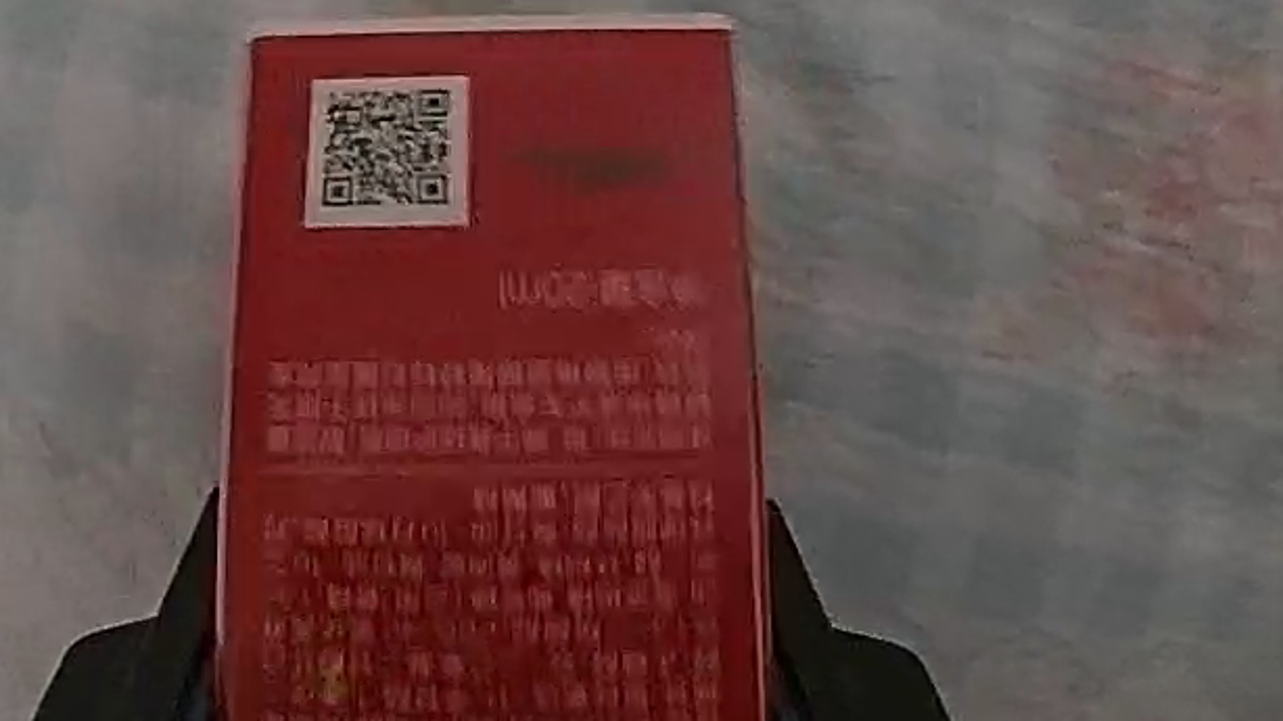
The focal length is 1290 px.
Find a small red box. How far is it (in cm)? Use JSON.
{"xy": [492, 496], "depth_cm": 9.4}
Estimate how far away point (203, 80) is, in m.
0.16
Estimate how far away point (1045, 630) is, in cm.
15.9
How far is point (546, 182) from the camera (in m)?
0.10
